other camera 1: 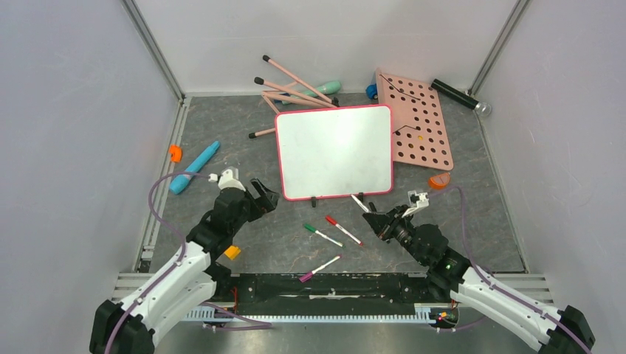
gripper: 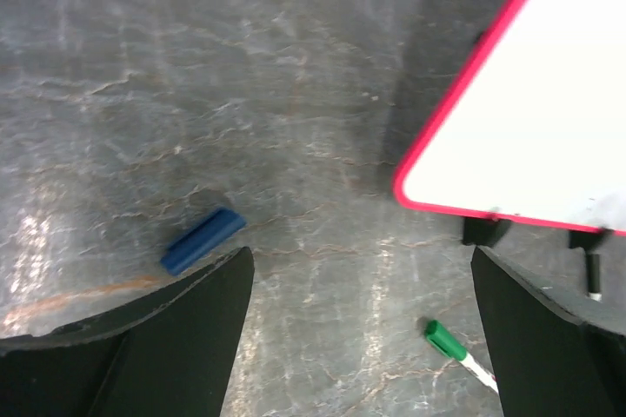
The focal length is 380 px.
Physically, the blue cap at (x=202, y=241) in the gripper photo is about 1.6 inches in length.
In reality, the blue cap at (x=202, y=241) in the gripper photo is 0.5 inches wide.
